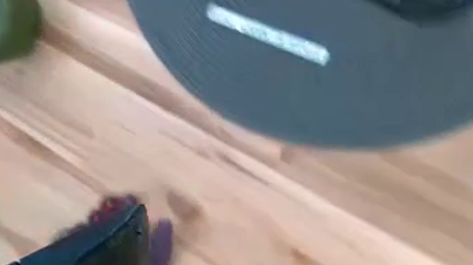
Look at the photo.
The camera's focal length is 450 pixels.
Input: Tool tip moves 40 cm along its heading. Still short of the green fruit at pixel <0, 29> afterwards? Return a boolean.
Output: false
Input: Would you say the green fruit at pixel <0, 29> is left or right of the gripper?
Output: Left for the green fruit at pixel <0, 29>.
